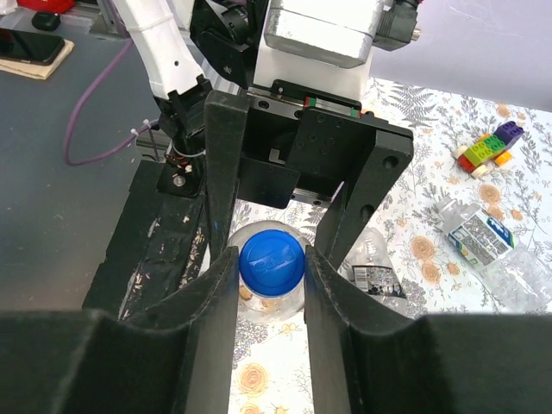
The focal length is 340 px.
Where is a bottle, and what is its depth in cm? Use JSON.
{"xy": [512, 273], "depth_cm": 47.2}
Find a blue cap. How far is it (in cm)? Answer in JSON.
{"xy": [271, 256], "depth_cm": 14.7}
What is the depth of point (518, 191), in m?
0.610
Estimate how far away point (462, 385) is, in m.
0.030
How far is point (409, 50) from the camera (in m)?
0.709
